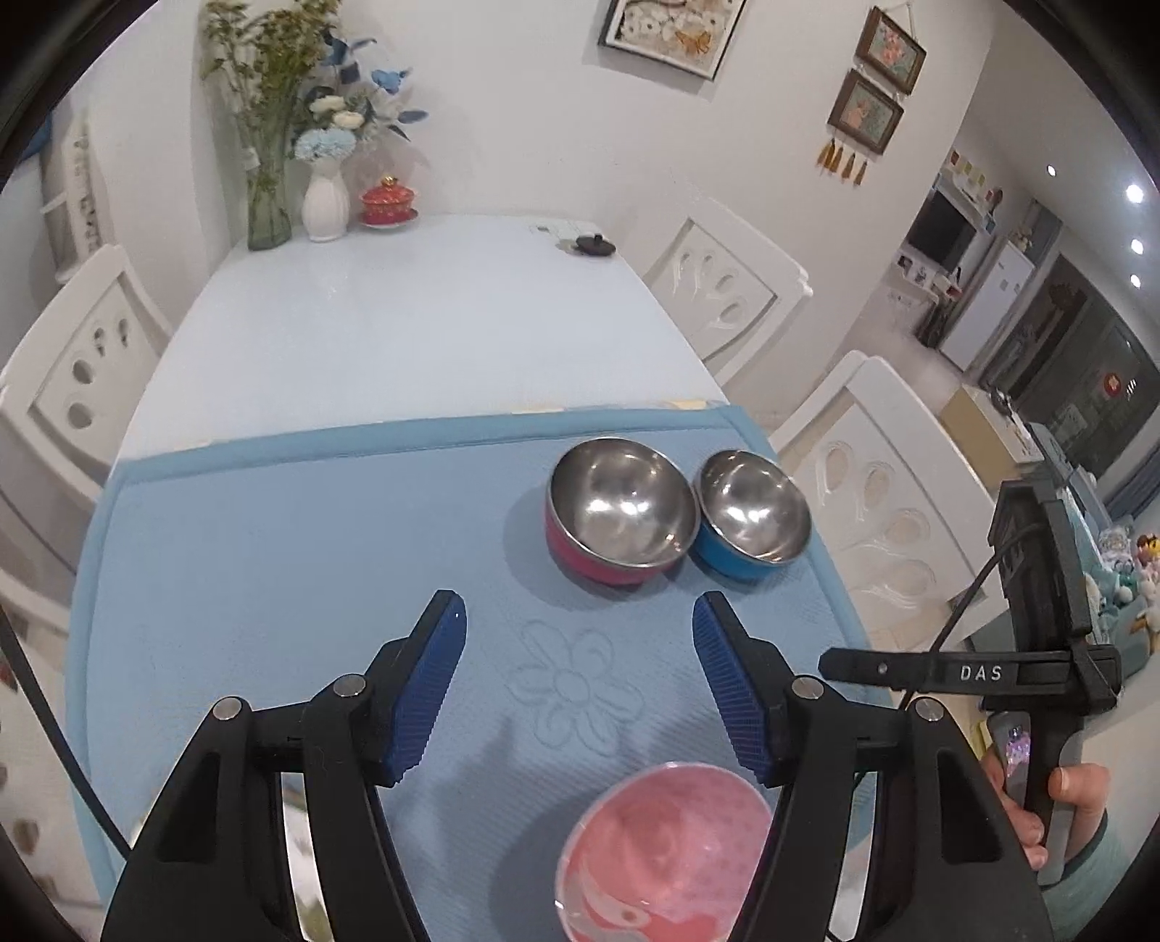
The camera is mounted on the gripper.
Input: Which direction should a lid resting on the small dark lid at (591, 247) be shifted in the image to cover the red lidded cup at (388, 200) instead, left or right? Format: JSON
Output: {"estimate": "left"}
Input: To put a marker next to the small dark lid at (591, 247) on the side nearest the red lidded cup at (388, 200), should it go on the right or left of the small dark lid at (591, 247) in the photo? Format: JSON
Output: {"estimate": "left"}
